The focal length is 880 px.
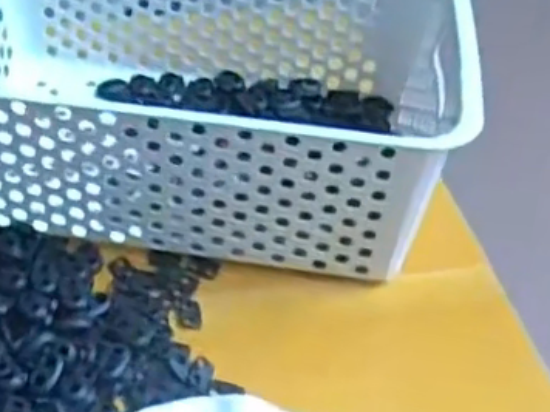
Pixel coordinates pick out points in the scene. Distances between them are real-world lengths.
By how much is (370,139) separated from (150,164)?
11.0cm

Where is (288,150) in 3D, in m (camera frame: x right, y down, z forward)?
(0.006, -0.027, 0.429)

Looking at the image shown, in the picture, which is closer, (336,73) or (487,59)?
(336,73)

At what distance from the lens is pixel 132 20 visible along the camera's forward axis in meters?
0.602

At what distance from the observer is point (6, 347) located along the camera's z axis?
41.3cm

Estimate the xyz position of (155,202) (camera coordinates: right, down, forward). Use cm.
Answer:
(-6.4, -0.2, 46.7)

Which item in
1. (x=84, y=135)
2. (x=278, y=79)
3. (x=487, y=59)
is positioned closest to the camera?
(x=84, y=135)

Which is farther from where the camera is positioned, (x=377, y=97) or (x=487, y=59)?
(x=487, y=59)

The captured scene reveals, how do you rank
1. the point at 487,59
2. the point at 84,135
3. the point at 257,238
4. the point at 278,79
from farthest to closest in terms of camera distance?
the point at 487,59
the point at 278,79
the point at 257,238
the point at 84,135

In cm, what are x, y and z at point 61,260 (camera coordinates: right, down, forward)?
(-11.6, 3.0, 47.3)

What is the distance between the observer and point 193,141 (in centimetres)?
43.3

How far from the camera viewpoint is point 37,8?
60.4 cm

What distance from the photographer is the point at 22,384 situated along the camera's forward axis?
15.91 inches

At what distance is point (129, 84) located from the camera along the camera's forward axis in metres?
0.613

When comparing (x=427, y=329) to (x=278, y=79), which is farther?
(x=278, y=79)

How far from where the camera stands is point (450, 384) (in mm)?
476

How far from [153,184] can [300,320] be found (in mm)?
115

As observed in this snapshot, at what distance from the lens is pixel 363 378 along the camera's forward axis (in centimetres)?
48.9

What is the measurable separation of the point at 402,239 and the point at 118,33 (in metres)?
0.263

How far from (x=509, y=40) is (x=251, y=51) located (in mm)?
1499

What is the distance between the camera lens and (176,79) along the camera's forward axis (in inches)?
24.39

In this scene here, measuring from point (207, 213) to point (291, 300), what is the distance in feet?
0.236

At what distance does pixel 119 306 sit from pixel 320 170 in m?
0.129
